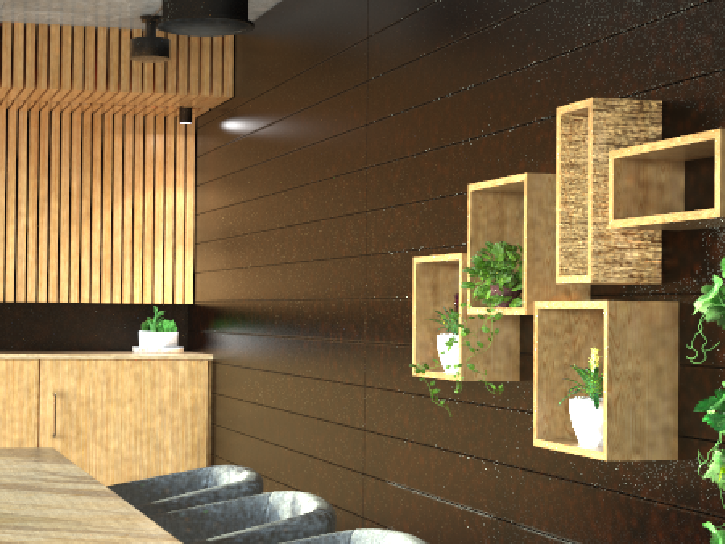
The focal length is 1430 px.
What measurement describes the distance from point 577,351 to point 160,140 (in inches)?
249

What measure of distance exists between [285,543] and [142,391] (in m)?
5.85

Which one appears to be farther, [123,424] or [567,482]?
[123,424]

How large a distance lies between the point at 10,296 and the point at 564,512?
20.1 ft

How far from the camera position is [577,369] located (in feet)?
15.8

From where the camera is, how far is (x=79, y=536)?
4.06 meters

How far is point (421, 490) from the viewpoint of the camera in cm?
651

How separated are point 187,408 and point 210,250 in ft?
3.81

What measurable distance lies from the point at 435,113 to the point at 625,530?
229 cm

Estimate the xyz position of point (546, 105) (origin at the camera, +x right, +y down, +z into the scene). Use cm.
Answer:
(68, -62, 544)

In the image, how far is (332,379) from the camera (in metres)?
7.70

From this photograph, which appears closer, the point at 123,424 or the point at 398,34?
the point at 398,34

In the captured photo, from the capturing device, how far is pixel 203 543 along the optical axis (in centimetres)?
456

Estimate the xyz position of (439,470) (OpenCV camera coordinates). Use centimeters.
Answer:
(33, 87, 633)

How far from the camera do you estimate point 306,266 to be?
8166mm

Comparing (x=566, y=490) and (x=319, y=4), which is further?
(x=319, y=4)

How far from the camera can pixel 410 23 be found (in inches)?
266

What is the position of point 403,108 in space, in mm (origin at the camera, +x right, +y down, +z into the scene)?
(188, -769, 6802)

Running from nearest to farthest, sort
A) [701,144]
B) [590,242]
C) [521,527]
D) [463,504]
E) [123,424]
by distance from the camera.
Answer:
[701,144] → [590,242] → [521,527] → [463,504] → [123,424]

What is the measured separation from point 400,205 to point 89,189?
4.33 m

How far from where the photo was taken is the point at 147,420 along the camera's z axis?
33.0 ft

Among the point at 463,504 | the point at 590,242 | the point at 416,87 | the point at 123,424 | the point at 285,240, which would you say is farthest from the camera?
the point at 123,424

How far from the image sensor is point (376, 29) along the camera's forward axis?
7.17 m
